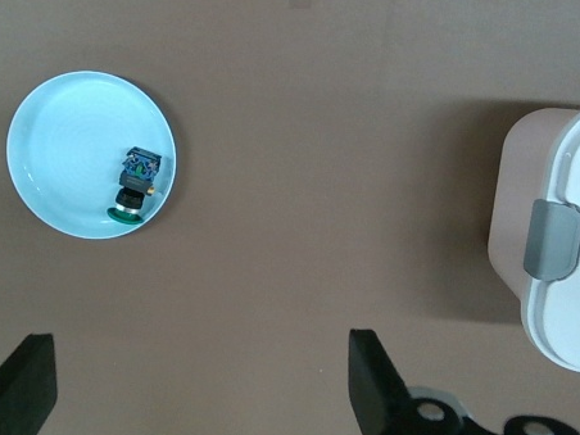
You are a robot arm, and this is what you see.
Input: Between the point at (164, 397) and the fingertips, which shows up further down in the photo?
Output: the point at (164, 397)
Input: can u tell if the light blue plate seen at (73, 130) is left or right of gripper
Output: left
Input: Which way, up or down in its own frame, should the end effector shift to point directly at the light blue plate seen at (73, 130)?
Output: up
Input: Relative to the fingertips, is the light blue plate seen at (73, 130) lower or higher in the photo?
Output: higher
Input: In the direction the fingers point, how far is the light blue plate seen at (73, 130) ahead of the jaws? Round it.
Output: 0.38 m
